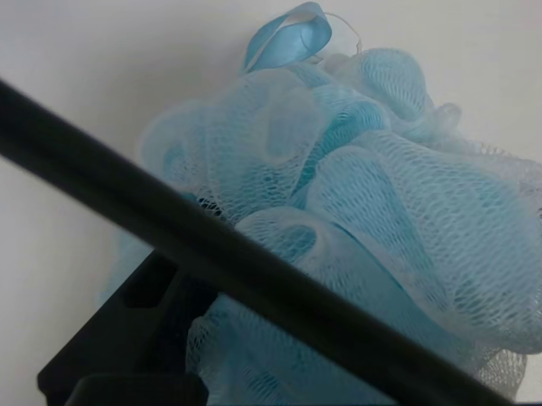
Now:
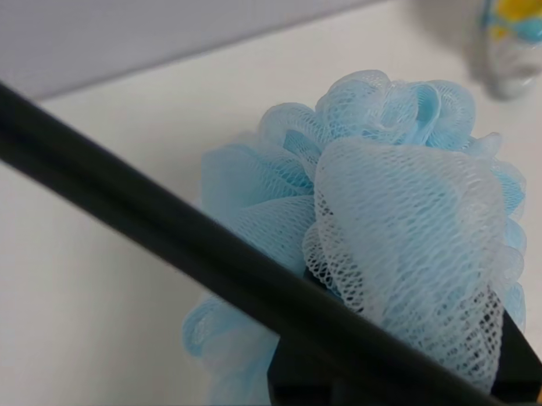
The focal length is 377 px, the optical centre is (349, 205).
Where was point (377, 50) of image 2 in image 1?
out of view
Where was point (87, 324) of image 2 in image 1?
[15, 268]
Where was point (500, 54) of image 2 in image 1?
out of view
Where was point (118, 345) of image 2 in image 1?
[62, 301]
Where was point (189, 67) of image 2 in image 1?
out of view
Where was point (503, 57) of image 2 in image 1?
out of view
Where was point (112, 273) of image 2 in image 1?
[49, 195]
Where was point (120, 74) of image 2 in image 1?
out of view
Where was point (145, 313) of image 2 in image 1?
[100, 259]
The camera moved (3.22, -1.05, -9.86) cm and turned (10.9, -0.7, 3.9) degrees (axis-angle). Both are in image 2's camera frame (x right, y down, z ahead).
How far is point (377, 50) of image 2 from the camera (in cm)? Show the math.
Same point in image 1: out of view, so can't triangulate
Estimated depth ≈ 29.5 cm
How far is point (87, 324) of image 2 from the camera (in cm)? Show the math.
Same point in image 1: (15, 268)
Lens distortion: small
With the camera's turn undone = (15, 268) rotated by (-10.9, 0.7, -3.9) degrees = (12, 368)
Parallax in x = 12 - 87 = -75 px
Pixels from centre = 12 - 349 = -337 px
Depth = (focal length · move right - pixels from centre · move ahead) / parallax = (377 · 3.22 - (-337) · (-9.86)) / (-75) = (1213.94 - 3322.82) / (-75) = -2108.88 / (-75) = 28.1 cm
